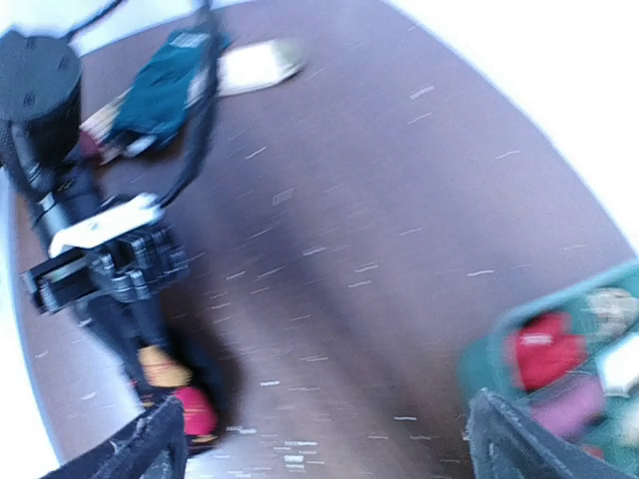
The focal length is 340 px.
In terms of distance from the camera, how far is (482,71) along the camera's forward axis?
0.48 m

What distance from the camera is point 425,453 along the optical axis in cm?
22.8

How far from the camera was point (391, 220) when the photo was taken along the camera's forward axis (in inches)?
12.82

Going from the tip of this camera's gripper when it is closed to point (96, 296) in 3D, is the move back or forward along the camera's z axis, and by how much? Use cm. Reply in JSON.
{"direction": "forward", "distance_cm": 8.1}

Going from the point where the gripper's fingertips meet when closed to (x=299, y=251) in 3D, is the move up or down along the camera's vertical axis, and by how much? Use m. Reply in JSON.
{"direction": "up", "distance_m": 0.042}

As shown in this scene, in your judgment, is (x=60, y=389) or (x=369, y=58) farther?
(x=369, y=58)

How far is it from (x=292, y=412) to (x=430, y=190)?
258 mm

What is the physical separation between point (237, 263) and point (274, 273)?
0.109 ft

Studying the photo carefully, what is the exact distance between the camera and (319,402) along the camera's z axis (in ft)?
0.79

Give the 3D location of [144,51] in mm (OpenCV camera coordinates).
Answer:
(-278, -287, 420)

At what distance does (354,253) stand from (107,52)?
0.51 metres

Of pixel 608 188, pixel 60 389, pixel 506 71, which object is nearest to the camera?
pixel 60 389

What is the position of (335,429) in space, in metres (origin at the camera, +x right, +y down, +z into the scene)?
(0.009, 0.148, 0.232)

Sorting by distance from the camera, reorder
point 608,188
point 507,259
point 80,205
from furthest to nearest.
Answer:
point 608,188
point 507,259
point 80,205

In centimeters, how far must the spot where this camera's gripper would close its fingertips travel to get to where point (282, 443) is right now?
16.8

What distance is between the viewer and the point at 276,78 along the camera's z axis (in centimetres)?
40.0

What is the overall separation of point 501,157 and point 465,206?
0.12 metres

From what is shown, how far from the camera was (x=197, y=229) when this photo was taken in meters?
0.30

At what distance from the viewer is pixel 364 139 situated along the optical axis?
37.3cm

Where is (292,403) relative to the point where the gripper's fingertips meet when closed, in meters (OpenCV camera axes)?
(-0.026, 0.073, 0.146)

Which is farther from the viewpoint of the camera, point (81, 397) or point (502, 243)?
point (502, 243)

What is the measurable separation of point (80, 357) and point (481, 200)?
43.2cm

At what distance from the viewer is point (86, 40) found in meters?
0.41

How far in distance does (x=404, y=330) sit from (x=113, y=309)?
8.87 inches

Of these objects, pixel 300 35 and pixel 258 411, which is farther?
pixel 300 35

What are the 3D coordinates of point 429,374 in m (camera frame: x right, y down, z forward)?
(0.089, 0.116, 0.260)

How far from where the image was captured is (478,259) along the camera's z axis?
1.041ft
